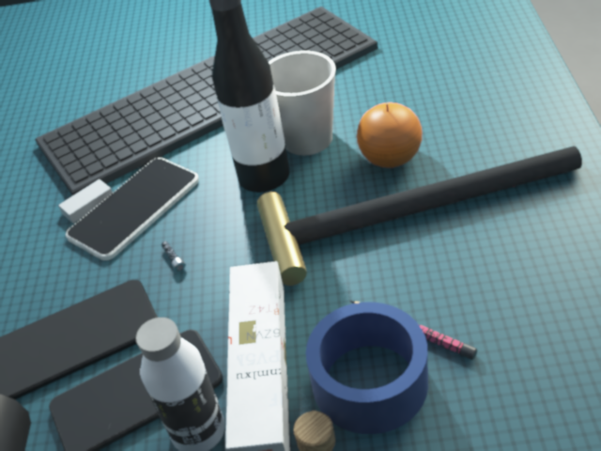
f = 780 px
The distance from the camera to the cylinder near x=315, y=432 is 61.2 cm.
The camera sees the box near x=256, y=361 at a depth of 64.6 cm.
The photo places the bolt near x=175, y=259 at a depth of 78.2 cm.
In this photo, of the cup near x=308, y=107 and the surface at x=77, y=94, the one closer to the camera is the cup near x=308, y=107.
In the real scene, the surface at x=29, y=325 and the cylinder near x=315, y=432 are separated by 31.3 cm, point to point.
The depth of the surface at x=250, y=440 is 59.5 cm.
